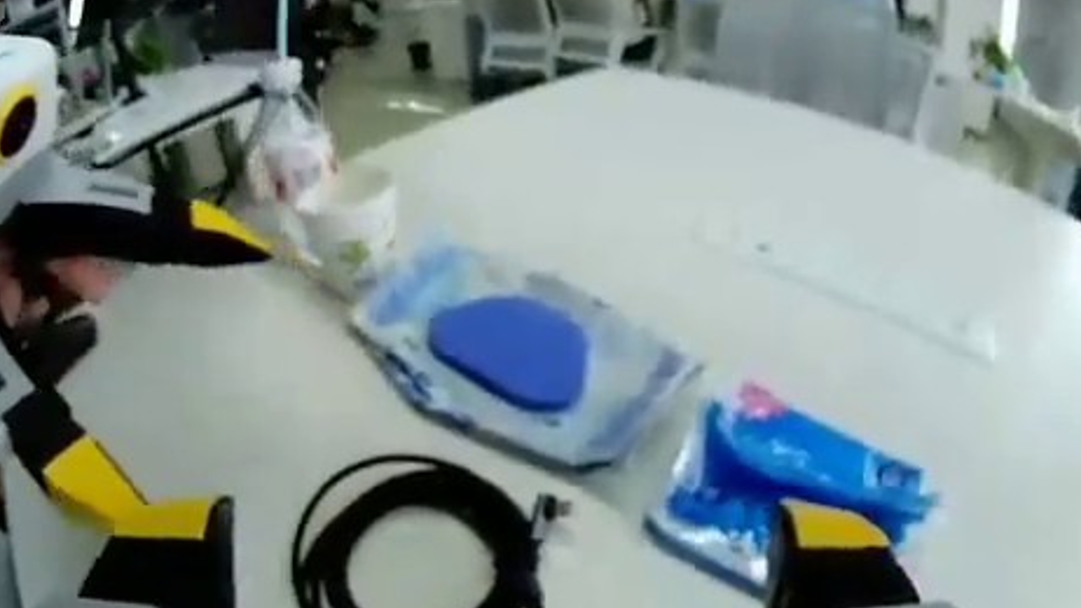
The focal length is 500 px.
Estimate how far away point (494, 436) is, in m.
0.253
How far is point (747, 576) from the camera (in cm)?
17.1
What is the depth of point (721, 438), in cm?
20.5
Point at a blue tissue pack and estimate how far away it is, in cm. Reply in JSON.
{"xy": [754, 454], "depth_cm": 19.7}
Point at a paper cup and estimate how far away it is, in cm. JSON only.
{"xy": [347, 220], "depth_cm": 32.5}
